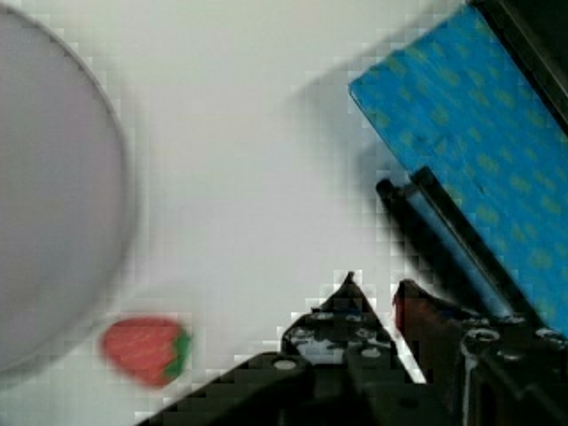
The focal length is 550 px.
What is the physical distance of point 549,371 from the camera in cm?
10.7

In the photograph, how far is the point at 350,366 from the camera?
0.344 ft

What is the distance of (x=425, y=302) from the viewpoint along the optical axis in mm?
158

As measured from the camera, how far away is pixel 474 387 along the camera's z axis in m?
0.13

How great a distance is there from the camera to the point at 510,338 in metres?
0.12

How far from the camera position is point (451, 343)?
137 mm

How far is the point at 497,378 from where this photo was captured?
0.374 ft

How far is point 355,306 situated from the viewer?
148 mm

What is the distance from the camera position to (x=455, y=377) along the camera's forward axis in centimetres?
13.6
